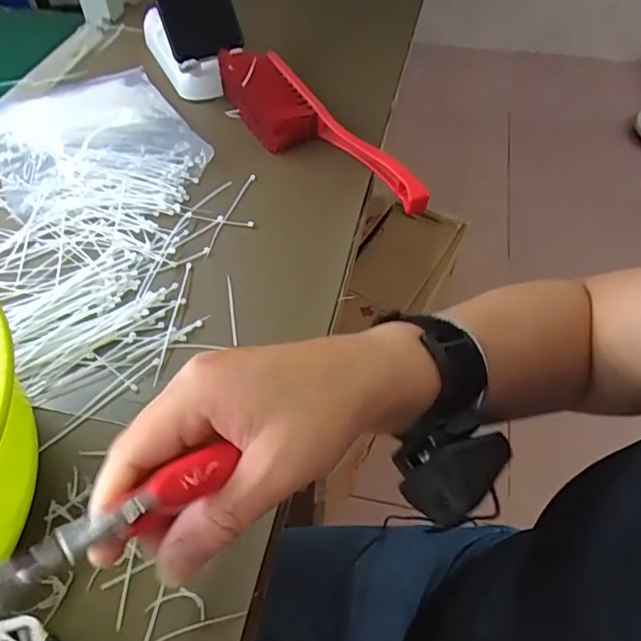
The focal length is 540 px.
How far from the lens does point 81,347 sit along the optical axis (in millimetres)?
406

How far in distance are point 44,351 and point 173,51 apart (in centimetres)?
36.1

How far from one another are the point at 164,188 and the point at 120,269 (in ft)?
0.349

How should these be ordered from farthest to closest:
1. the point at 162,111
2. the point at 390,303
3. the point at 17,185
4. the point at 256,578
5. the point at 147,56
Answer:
the point at 390,303 → the point at 147,56 → the point at 162,111 → the point at 17,185 → the point at 256,578

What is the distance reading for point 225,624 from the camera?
0.967 feet

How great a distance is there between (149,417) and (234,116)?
1.585 ft

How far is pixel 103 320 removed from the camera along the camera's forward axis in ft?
1.371

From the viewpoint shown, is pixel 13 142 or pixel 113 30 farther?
pixel 113 30

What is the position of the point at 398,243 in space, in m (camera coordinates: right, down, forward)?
(0.158, -0.156, 1.103)

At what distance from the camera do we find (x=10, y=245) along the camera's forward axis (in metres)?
0.473

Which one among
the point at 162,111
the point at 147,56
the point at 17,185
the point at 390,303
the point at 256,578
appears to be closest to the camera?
the point at 256,578

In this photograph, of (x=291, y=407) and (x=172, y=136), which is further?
(x=172, y=136)

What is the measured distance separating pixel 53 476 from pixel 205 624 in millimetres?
133

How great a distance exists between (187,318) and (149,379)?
0.205 ft

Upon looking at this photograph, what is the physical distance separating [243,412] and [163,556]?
2.29 inches

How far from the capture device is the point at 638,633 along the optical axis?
7.91 inches

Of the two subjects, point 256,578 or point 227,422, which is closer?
point 227,422

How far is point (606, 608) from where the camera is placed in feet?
0.702

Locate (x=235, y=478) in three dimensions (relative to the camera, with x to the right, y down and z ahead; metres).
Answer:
(-0.031, 0.058, 0.201)

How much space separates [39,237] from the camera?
0.479 meters

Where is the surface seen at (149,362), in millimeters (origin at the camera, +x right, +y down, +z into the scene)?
(-126, 30, 399)

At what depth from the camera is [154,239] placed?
474 millimetres

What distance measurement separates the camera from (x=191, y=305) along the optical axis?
0.435 meters
